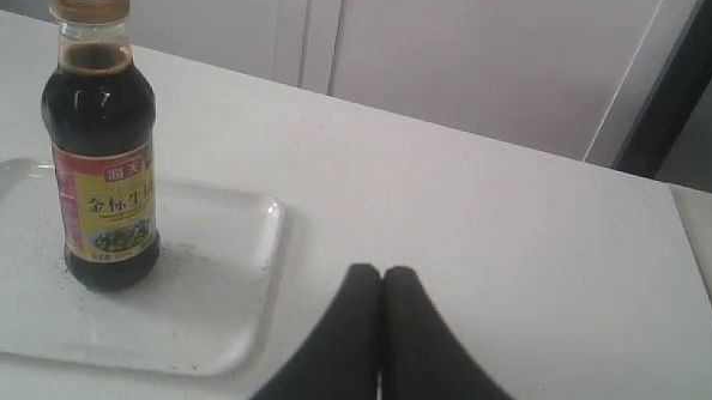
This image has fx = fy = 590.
the tray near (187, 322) offset above or below gripper aim (wrist camera):
Down: 0.200 metres
the tray L/R of the fingertips:
Left
end effector advance needed to reach the dark bottle:
0.249 metres
gripper approach offset of the tray:
0.270 metres
required lateral move for the dark bottle:
Left
